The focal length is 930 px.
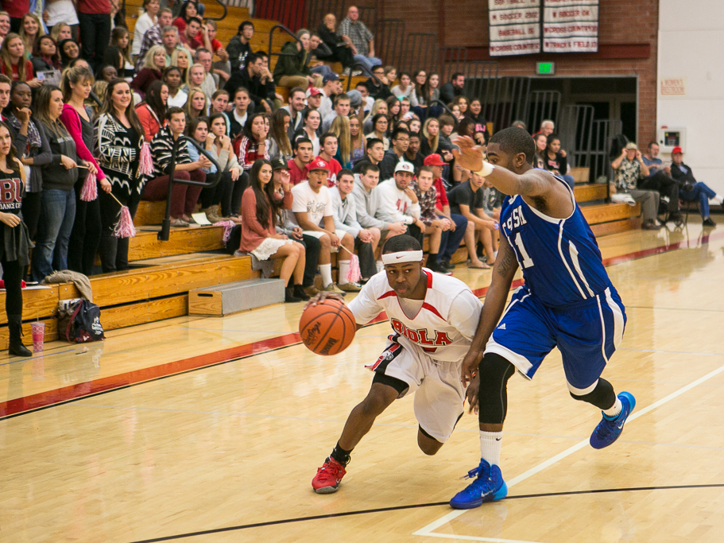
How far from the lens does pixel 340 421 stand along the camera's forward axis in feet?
17.3

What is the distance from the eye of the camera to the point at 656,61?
20.0m

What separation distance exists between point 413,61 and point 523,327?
18.0 m

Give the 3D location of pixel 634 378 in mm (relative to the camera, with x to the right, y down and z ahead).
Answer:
(1834, 722, 6253)

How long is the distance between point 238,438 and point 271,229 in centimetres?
491

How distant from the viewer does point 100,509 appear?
390 cm

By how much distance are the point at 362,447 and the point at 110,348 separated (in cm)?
324

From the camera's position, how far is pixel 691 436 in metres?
4.88

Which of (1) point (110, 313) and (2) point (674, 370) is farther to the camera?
(1) point (110, 313)

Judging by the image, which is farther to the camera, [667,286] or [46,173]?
[667,286]

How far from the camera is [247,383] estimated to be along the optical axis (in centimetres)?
625

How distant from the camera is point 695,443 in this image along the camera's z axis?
4.77 metres

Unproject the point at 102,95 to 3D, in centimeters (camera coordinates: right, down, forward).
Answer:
(-255, -173, 916)

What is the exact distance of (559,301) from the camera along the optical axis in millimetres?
4070

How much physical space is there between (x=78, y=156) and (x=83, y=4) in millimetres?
3886

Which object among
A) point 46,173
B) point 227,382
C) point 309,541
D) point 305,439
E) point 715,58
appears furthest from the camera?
point 715,58

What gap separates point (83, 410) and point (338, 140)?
6.76 metres

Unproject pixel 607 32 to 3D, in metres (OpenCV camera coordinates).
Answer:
(5.30, -5.16, 20.07)

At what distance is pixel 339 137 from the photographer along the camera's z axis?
38.1ft

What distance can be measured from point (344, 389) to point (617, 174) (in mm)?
13186

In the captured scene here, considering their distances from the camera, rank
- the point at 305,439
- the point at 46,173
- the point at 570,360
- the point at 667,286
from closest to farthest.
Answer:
the point at 570,360, the point at 305,439, the point at 46,173, the point at 667,286

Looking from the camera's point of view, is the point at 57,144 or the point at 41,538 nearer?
the point at 41,538

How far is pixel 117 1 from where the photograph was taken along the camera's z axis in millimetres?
12672
